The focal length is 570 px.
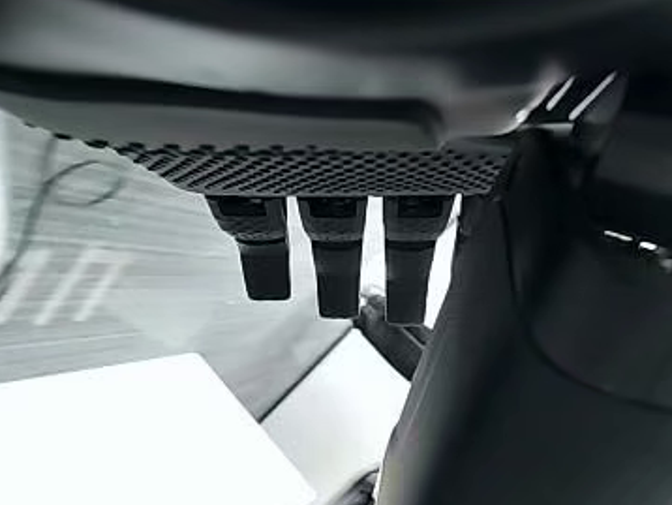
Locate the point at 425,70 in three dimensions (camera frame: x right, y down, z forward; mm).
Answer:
(8, -16, 52)

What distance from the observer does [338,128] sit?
0.202 ft

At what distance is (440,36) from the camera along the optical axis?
4.8 centimetres

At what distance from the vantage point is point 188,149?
7.8 cm

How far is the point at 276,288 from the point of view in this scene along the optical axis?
0.654ft

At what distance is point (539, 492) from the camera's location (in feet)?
0.200

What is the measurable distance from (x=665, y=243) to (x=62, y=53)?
2.30 inches

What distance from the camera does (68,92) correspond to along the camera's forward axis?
6.0 centimetres

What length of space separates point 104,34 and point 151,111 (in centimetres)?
1.0

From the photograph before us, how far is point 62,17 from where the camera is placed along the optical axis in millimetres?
52

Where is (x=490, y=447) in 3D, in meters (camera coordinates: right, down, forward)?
(0.017, 0.022, 0.060)

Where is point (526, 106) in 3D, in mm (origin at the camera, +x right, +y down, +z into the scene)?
(18, -14, 56)

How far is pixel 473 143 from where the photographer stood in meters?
0.079

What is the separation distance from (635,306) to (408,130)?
2.8cm

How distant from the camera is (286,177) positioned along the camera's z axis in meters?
0.103

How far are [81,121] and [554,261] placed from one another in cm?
5.2
